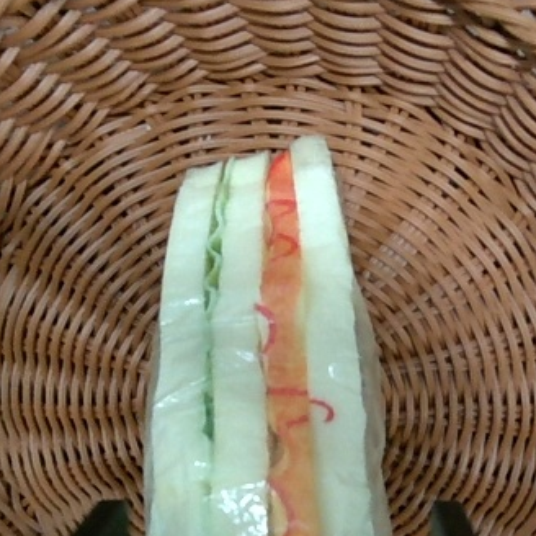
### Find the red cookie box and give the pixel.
can't see any red cookie box

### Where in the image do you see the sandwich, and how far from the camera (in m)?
(267, 443), 0.137 m

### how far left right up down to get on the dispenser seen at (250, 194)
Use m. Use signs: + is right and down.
not in view

